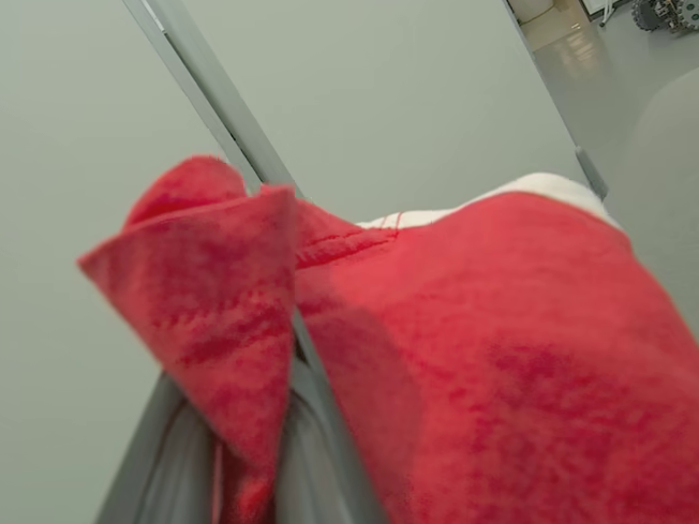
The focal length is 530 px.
Would the spot at pixel (10, 504) be more than 230 millimetres from the camera in this shot?
(a) No (b) Yes

b

Which of the spot at pixel (567, 77) and the spot at pixel (24, 86) is the camera farther from?
(a) the spot at pixel (24, 86) (b) the spot at pixel (567, 77)

b

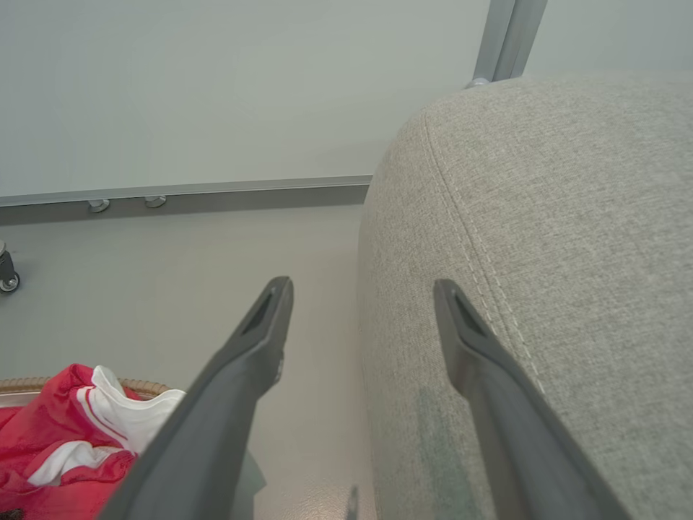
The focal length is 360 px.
Would the spot at pixel (102, 232) be more than 900 millimetres from the camera in this shot?
(a) No (b) Yes

a

Which of the spot at pixel (261, 339) and the spot at pixel (369, 50) is the camera farther from?
(a) the spot at pixel (369, 50) (b) the spot at pixel (261, 339)

a

